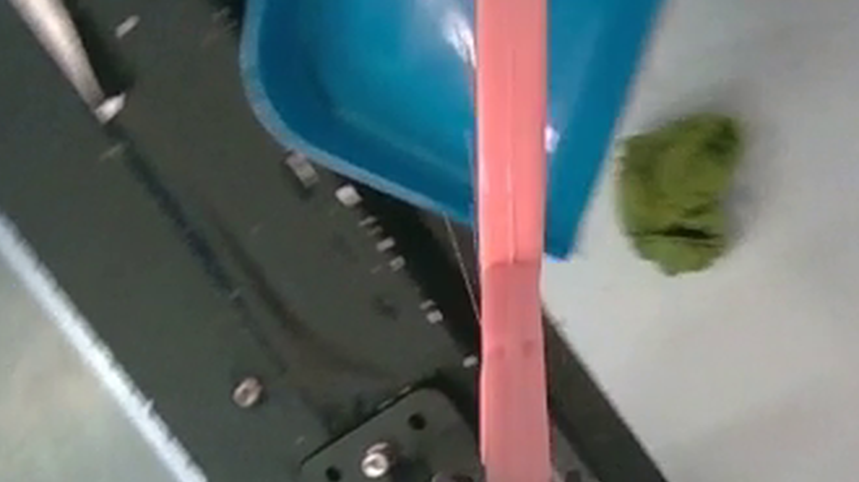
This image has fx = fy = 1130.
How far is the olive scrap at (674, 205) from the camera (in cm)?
32.7
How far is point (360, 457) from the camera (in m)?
0.391
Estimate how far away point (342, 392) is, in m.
0.390
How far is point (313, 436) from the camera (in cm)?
39.7
